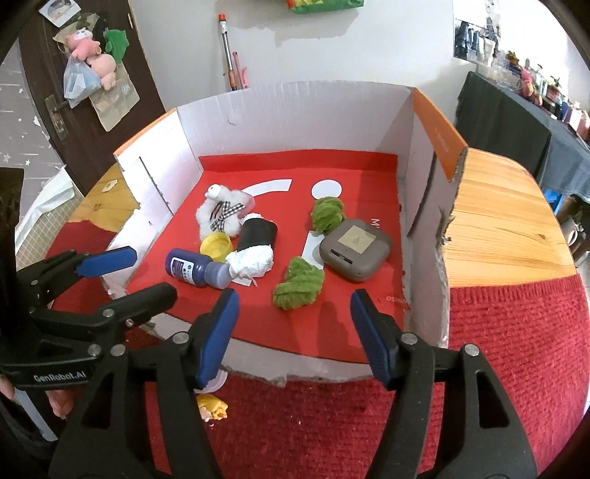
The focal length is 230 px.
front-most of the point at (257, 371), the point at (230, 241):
the point at (257, 371)
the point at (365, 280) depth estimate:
6.4 inches
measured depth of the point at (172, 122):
9.0 inches
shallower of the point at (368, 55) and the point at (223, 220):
the point at (223, 220)
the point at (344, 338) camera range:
5.3 inches
